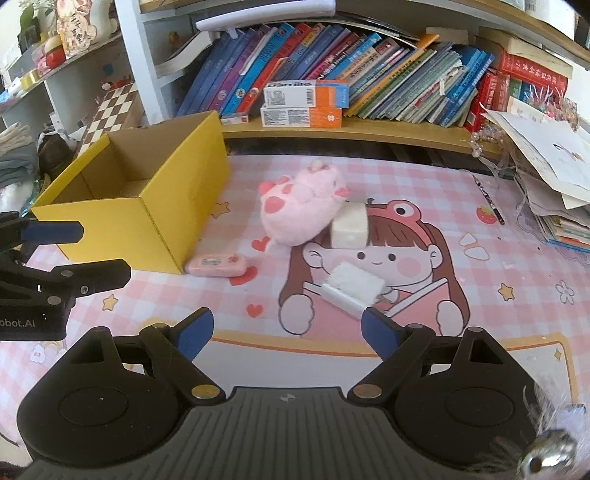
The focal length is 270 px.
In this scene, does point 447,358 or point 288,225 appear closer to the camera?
point 447,358

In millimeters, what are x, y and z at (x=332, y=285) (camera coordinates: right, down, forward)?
(44, 37, 254)

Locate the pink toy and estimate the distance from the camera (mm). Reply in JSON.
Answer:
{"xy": [301, 207], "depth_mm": 281}

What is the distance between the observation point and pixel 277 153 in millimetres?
531

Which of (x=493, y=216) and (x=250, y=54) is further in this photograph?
(x=250, y=54)

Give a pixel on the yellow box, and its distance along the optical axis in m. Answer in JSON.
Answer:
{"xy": [148, 207], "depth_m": 0.238}

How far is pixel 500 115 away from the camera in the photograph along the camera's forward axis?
0.967 feet

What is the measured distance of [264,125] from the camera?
475mm

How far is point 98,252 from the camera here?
313 millimetres

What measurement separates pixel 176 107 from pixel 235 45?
0.634ft

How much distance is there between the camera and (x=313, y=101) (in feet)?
1.39

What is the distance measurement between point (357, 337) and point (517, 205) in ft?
1.24

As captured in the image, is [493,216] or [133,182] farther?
[133,182]

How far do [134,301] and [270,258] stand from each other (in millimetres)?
175

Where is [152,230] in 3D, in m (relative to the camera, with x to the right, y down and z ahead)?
(-0.134, -0.015, 0.257)

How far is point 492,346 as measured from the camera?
6.7cm

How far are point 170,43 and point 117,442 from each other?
69.0 centimetres

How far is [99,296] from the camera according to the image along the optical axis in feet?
0.98

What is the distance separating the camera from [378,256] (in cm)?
30.5
